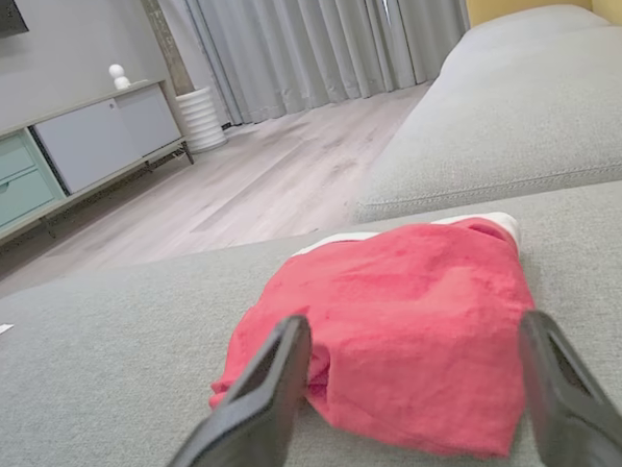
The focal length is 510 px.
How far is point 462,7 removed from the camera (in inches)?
135.57

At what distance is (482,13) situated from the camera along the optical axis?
2.63 m

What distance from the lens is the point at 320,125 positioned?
3.29m

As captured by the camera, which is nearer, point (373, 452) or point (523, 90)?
point (373, 452)

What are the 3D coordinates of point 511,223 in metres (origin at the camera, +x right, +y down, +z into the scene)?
(0.121, -0.007, 0.301)

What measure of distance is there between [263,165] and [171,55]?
1.25 m

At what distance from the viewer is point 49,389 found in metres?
0.37

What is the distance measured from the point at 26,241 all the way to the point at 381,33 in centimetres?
253.1

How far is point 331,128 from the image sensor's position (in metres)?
3.12

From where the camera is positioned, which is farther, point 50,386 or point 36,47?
point 36,47

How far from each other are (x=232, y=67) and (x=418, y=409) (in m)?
4.25

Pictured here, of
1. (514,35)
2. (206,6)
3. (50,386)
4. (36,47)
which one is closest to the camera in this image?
(50,386)

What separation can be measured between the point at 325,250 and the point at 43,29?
3.20m

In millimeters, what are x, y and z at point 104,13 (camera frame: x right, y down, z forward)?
(-1194, -1292, 3424)

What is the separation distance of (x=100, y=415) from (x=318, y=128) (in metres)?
3.02

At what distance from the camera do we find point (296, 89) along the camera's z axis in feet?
13.42

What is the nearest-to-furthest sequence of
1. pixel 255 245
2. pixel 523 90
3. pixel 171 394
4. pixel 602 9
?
pixel 171 394 → pixel 255 245 → pixel 523 90 → pixel 602 9

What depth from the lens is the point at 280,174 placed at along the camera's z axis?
2459 millimetres

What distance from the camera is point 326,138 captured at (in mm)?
2876

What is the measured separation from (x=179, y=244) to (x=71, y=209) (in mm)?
1427

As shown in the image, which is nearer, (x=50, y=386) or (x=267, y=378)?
(x=267, y=378)

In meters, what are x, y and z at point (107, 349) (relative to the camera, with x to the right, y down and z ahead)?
(-0.145, 0.085, 0.396)

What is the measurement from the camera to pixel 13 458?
31.4 cm
